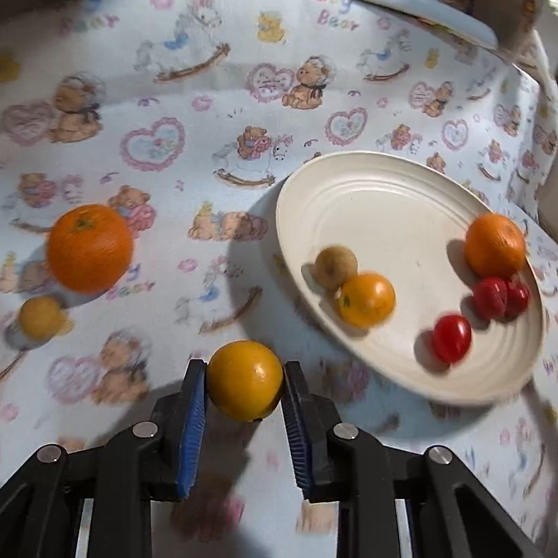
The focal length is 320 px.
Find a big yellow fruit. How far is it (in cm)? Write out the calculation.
Pixel: (243, 372)
Edges: (244, 340), (244, 421)
Apparent size = 421 - 340 = 81 px
True size ≈ 2.9 cm
Depth = focal length × true size / apparent size = 320 × 2.9 / 81 = 11.5 cm
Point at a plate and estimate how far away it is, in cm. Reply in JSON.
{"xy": [403, 216], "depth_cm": 20.8}
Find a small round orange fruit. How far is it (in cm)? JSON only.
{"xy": [368, 297], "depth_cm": 14.0}
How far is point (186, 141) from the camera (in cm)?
16.8
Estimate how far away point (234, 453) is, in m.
0.123
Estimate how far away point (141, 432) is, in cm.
7.6
